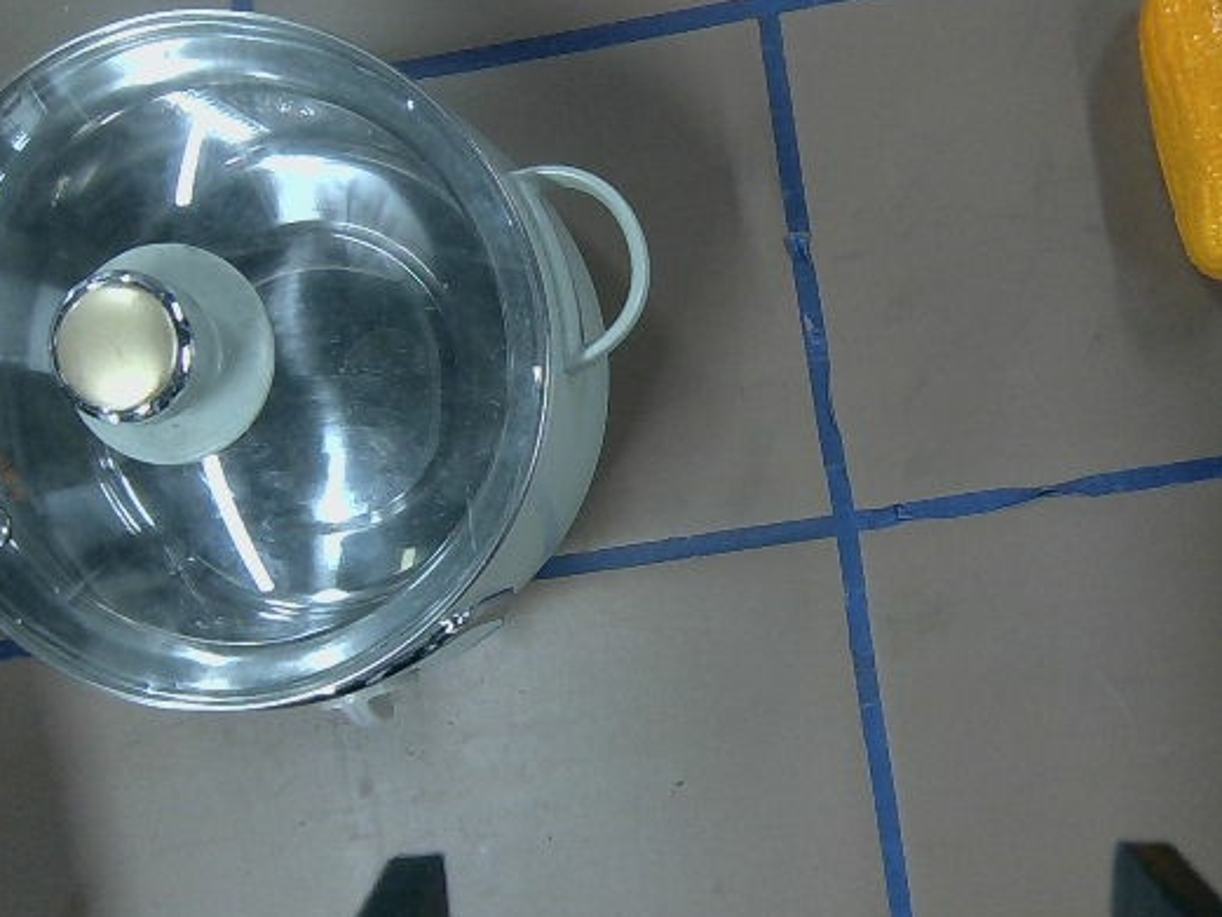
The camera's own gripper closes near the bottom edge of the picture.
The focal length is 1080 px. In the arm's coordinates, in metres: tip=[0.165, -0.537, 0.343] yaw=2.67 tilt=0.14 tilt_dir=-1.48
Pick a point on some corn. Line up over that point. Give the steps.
Corn: at (1220, 151)
Spot straight below the gripper: (778, 623)
Offset right in the picture ≈ 0.185 m
Offset up in the picture ≈ 0.196 m
Picture right, in the arm's axes = (cos(yaw), sin(yaw)) = (cos(2.67), sin(2.67)) = (-0.891, 0.454)
Picture up, in the arm's axes = (-sin(yaw), cos(yaw)) = (-0.454, -0.891)
Move = offset right · picture right + offset up · picture up = 0.185 · (-0.891, 0.454) + 0.196 · (-0.454, -0.891) = (-0.254, -0.091) m
Target = tip + move = (0.165, -0.537) + (-0.254, -0.091) = (-0.089, -0.628) m
Length of the move = √((-0.254)² + (-0.091)²) = 0.270 m
Lined up before moving (within 0.02 m)? 0.270 ≥ 0.02, so no
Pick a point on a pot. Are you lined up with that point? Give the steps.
Pot: at (261, 479)
Spot straight below the gripper: (778, 623)
Offset right in the picture ≈ -0.223 m
Offset up in the picture ≈ 0.070 m
Picture right, in the arm's axes = (cos(yaw), sin(yaw)) = (cos(2.67), sin(2.67)) = (-0.891, 0.454)
Picture up, in the arm's axes = (-sin(yaw), cos(yaw)) = (-0.454, -0.891)
Move = offset right · picture right + offset up · picture up = -0.223 · (-0.891, 0.454) + 0.070 · (-0.454, -0.891) = (0.167, -0.164) m
Target = tip + move = (0.165, -0.537) + (0.167, -0.164) = (0.332, -0.701) m
Length of the move = √(0.167² + (-0.164)²) = 0.234 m
Lined up (within 0.02 m)? 0.234 ≥ 0.02, so no
